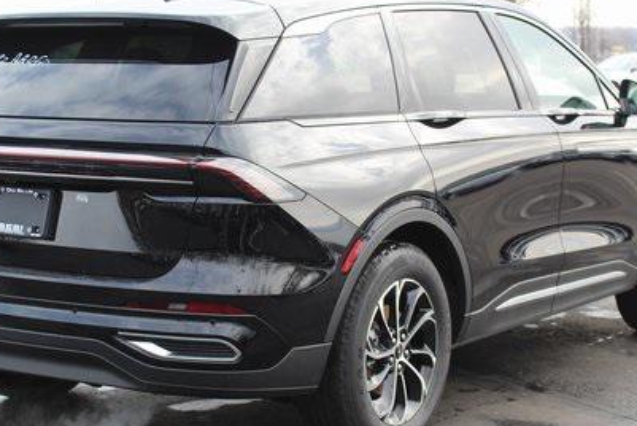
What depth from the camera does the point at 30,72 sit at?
4.32 meters

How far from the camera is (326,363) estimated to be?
4.14 meters

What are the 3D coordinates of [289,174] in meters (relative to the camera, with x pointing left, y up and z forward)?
(0.09, 0.12, 3.98)

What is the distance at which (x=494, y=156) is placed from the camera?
16.5 ft

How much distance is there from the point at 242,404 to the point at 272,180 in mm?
1584

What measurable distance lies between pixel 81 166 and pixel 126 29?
57cm

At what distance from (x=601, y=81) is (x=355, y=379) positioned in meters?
2.56

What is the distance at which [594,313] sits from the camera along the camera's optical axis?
7.19 meters

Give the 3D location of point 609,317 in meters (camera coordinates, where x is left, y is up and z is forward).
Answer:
(-1.65, -0.59, 7.09)

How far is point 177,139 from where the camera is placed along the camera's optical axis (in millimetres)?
3887

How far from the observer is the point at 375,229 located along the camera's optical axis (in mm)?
4222

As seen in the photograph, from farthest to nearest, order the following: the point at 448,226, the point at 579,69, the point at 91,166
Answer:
the point at 579,69
the point at 448,226
the point at 91,166

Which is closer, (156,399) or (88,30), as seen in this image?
(88,30)

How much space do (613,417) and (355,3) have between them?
197 cm

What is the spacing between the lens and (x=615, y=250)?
5.92 m

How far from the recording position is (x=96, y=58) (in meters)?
4.22

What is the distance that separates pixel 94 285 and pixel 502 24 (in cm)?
242

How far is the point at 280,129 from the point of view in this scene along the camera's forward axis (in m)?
4.06

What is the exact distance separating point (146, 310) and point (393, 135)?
1.19 m

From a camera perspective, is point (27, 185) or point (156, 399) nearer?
point (27, 185)

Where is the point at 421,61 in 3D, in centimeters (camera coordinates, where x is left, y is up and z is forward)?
(-40, 59, 489)

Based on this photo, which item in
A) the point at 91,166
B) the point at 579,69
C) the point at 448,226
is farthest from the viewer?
the point at 579,69

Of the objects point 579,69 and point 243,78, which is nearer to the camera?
point 243,78
